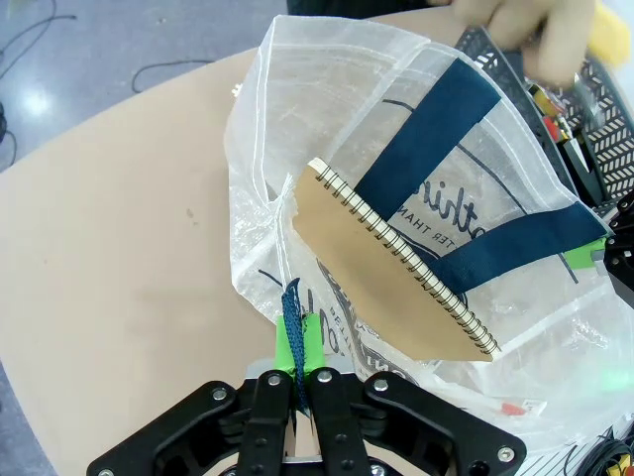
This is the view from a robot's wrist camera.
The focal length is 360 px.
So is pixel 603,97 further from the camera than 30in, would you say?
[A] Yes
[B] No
[B] No
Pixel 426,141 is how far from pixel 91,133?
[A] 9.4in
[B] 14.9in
[B] 14.9in
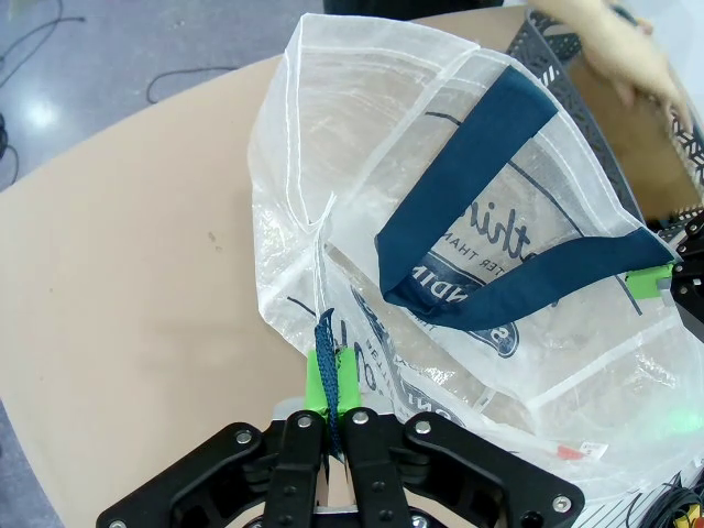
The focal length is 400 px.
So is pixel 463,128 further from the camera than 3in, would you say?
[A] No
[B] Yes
[B] Yes
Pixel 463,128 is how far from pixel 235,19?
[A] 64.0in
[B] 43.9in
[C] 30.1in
[A] 64.0in
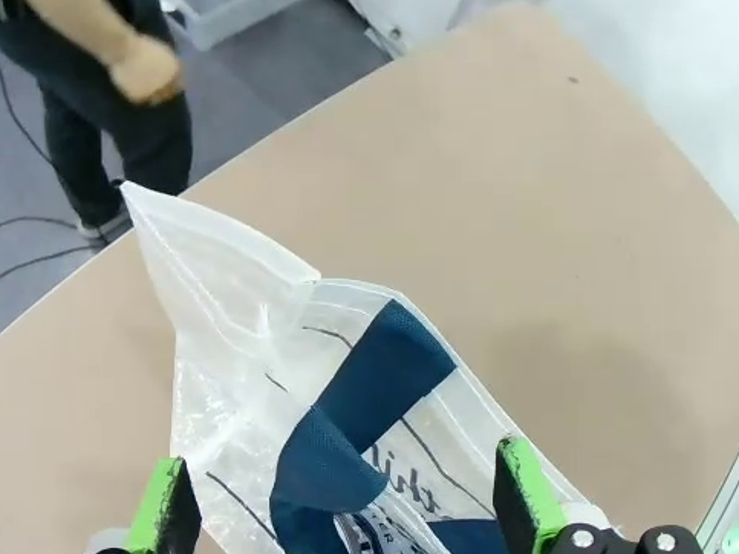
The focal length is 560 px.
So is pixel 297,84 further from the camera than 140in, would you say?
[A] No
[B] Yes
[A] No
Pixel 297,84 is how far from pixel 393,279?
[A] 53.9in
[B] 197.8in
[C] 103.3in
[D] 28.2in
[A] 53.9in
